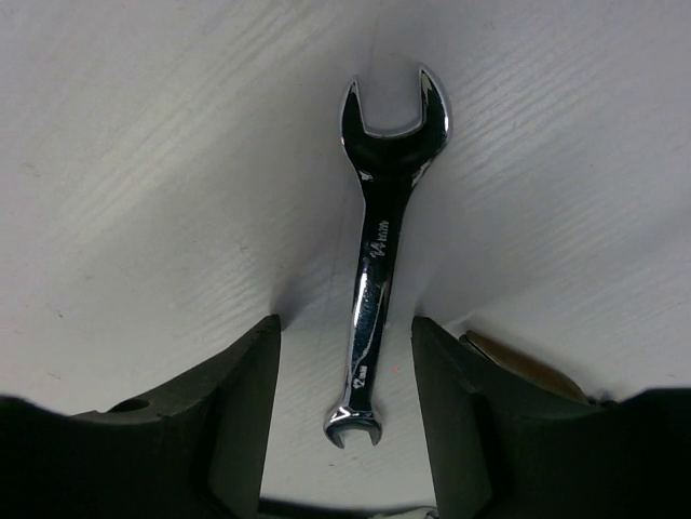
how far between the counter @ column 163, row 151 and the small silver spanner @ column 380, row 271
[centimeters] Roughly 7.5 centimeters.
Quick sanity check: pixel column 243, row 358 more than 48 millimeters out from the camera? Yes.
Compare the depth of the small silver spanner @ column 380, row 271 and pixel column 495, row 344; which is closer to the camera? The small silver spanner @ column 380, row 271, it seems.
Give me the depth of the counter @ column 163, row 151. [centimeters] Maybe 12.6 centimeters.
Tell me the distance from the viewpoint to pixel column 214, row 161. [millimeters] About 127 millimeters.
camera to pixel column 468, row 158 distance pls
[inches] About 4.9 inches.
